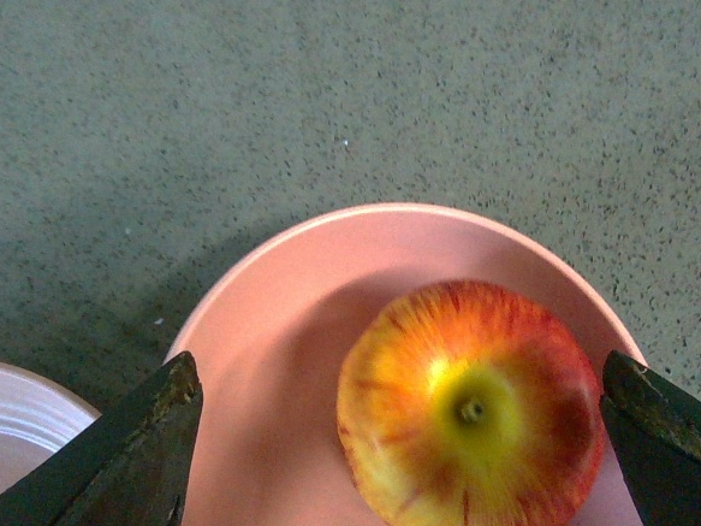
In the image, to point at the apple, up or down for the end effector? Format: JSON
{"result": "down"}
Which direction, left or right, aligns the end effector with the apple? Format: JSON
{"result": "right"}
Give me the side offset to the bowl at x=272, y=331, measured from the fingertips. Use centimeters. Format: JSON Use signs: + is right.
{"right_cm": -3.3}
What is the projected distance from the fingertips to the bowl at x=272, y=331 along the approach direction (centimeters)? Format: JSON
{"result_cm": 4.3}
